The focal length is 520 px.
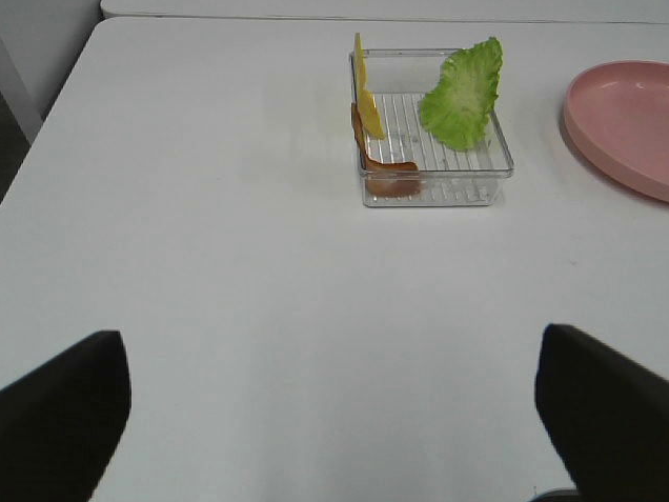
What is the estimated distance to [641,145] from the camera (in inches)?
20.84

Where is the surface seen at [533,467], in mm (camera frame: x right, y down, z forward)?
(126, 137, 339)

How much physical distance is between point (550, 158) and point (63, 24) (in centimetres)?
56.6

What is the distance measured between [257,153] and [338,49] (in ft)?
0.67

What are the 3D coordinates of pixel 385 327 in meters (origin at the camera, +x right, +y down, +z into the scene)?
(0.039, 0.058, 0.396)

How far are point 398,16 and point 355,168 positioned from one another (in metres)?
0.30

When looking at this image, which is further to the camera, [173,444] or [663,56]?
[663,56]

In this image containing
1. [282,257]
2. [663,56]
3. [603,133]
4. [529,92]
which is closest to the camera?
[282,257]

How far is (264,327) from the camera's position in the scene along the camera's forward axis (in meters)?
0.39

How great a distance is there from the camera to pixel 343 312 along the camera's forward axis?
404mm

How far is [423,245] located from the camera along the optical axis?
447 mm

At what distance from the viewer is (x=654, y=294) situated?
1.390 feet

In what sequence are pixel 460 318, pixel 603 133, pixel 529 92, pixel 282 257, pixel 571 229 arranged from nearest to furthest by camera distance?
pixel 460 318 → pixel 282 257 → pixel 571 229 → pixel 603 133 → pixel 529 92

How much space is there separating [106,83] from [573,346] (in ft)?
1.95

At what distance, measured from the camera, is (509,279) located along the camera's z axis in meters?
0.43

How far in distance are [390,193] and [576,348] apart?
0.37m

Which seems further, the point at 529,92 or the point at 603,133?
the point at 529,92

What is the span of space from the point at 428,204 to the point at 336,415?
21.1 cm

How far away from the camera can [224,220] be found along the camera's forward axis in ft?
1.50

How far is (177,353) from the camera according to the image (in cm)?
38.0

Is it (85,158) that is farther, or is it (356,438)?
(85,158)

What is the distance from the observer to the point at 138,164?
49.7cm

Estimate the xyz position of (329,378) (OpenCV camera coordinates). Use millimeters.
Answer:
(-3, 89, 370)
